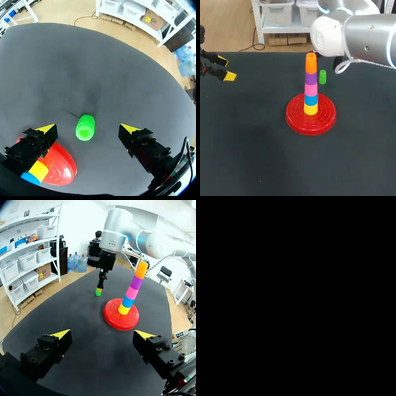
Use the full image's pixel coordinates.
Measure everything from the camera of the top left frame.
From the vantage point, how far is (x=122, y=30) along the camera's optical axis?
896 millimetres

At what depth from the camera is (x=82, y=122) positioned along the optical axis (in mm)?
111

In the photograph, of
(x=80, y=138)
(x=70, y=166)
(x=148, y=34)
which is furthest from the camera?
(x=148, y=34)

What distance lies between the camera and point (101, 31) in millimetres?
889

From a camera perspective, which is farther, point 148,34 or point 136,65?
point 148,34

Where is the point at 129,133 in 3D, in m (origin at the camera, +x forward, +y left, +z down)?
(0.081, -0.033, 0.037)

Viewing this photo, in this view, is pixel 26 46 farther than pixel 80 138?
Yes

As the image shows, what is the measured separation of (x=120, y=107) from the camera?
0.155m

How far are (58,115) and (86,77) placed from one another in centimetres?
8.8

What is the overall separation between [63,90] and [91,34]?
13.7 centimetres

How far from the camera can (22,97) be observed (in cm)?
14.1

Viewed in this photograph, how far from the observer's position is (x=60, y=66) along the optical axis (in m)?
0.148

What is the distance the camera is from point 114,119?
0.154m

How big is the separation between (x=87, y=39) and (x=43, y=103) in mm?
161

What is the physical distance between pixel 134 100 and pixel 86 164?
0.170 meters

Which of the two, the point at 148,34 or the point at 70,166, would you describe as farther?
the point at 148,34

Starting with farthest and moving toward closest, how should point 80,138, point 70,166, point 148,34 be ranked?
point 148,34 > point 70,166 > point 80,138

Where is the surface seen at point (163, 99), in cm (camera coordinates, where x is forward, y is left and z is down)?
(16.2, -15.8, 0.5)

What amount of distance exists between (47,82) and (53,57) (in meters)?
0.055

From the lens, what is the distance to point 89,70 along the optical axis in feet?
0.498

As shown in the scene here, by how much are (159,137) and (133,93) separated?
0.458 feet

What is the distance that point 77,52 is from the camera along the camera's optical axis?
0.151 meters

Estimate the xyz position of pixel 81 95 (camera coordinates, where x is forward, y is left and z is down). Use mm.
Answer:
(150, 29, -4)
